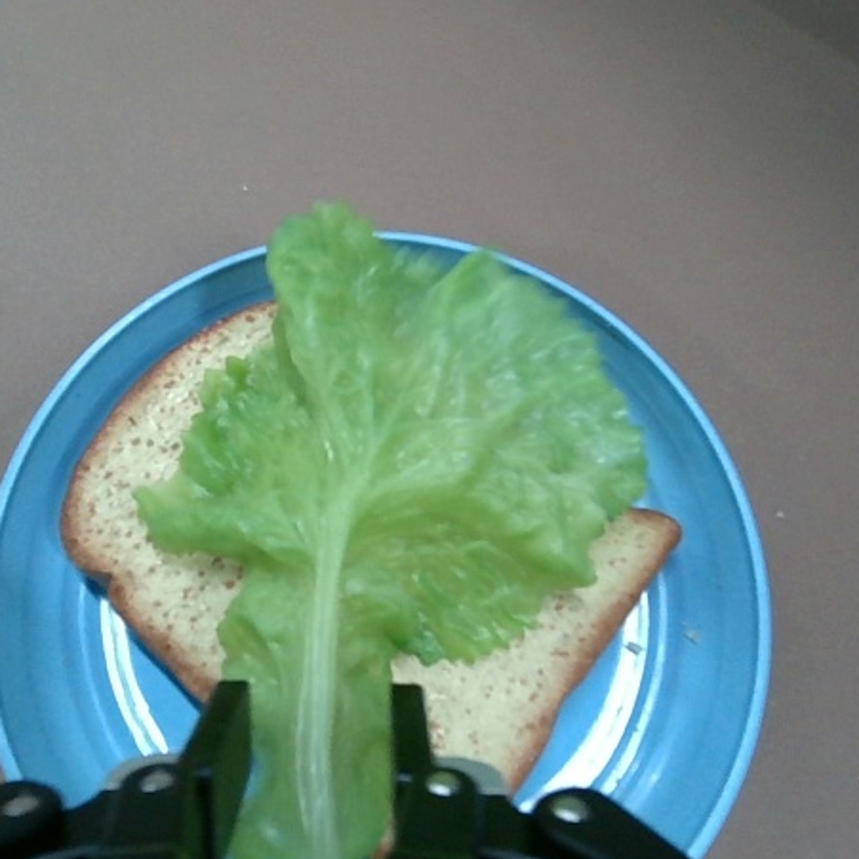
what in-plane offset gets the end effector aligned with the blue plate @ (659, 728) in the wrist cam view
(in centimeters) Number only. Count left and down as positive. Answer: [-8.6, +1.2]
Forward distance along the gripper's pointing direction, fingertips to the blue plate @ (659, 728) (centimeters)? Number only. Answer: 2.3
